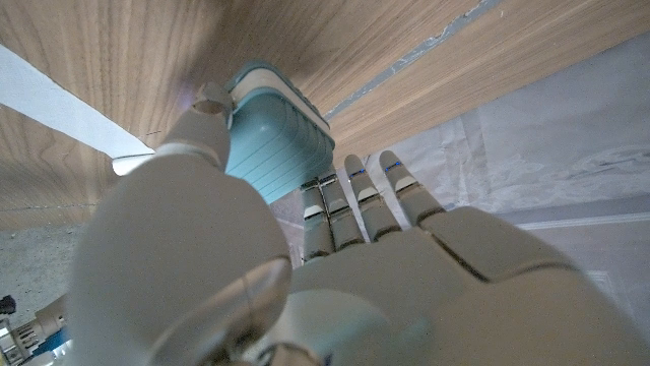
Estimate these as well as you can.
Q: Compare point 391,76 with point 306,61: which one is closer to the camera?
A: point 306,61
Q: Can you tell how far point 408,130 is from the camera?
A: approx. 46.2 centimetres
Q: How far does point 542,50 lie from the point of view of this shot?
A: approx. 27.7 centimetres
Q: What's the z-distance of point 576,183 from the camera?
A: approx. 32.3 centimetres
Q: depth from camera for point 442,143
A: approx. 46.1 centimetres
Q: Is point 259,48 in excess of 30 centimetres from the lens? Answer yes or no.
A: no
